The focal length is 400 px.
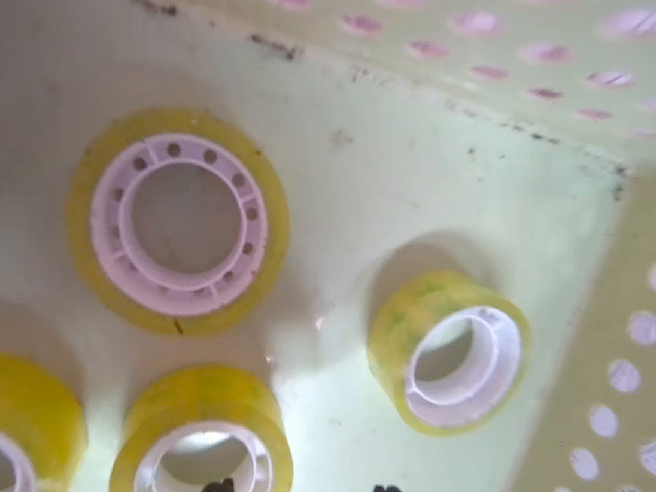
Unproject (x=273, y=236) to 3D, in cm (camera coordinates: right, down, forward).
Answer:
(-1.3, -0.2, 9.5)

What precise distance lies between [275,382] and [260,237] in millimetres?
45

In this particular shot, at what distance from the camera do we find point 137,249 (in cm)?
9.4

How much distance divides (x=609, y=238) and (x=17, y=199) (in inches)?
6.62

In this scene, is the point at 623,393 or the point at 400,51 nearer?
the point at 400,51

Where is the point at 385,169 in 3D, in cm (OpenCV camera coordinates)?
(1.5, -1.9, 10.9)

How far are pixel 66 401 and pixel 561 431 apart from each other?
0.15 metres

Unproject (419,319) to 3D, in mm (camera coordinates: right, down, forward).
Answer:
(24, 19, 109)

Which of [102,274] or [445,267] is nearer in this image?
[102,274]

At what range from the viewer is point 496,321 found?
0.382 ft

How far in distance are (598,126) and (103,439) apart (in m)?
0.15

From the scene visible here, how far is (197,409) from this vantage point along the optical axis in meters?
0.10

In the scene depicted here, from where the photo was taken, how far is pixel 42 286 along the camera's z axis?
93 millimetres

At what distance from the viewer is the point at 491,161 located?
4.64 inches

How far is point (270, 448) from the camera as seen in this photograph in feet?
0.34

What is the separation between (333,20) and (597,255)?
11.3cm

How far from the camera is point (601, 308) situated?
0.13 metres

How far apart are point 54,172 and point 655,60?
0.376 ft

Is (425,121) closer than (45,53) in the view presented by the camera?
No

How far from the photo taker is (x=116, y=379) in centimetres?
10.2

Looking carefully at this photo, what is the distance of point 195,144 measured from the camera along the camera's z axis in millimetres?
90
